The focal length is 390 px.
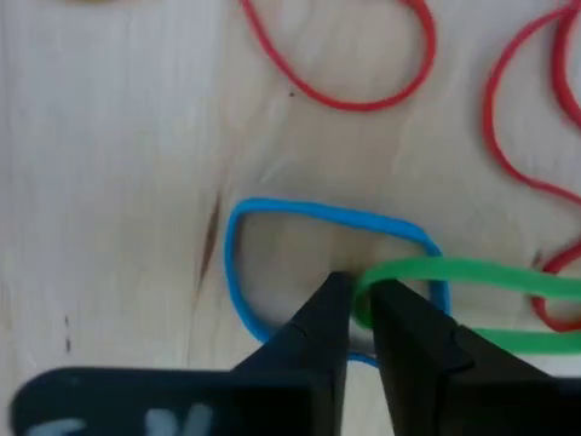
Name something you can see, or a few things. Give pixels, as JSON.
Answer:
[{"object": "blue band", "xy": [236, 262]}, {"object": "green band", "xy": [527, 285]}]

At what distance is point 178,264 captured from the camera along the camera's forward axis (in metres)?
0.094

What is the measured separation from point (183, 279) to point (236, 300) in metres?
0.014

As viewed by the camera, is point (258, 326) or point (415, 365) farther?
point (258, 326)

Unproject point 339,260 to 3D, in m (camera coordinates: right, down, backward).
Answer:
(0.012, 0.010, -0.092)

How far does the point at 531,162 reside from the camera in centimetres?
8.4

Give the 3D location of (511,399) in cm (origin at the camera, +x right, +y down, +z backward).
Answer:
(2.3, 1.9, -3.9)

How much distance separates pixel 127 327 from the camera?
99 mm

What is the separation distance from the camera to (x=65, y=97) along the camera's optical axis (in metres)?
0.084

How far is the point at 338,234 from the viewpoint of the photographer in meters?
0.090

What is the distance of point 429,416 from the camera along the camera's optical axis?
0.061m

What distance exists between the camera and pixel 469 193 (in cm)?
8.6

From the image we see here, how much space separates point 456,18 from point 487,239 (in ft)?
0.158

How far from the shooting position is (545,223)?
8.7 centimetres

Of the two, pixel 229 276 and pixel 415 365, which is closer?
pixel 415 365

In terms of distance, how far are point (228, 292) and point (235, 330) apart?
1.1cm

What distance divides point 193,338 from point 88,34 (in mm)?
71
